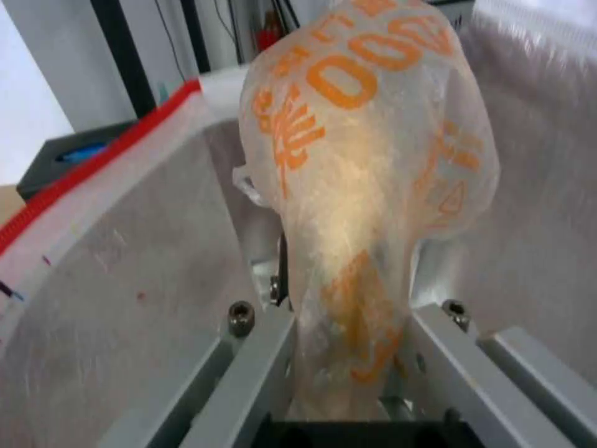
Depth to the spot at pixel (30, 46), please.
Answer: 22.4 inches
Distance of the spot at pixel (51, 158) from camera < 43 inches? True or false?
Answer: True
So how far away from us is the spot at pixel (16, 19) in this picture?
Answer: 21.4 inches
Please compute the straight-line distance between the spot at pixel (63, 70) and the spot at pixel (78, 152).
Answer: 6.2 inches
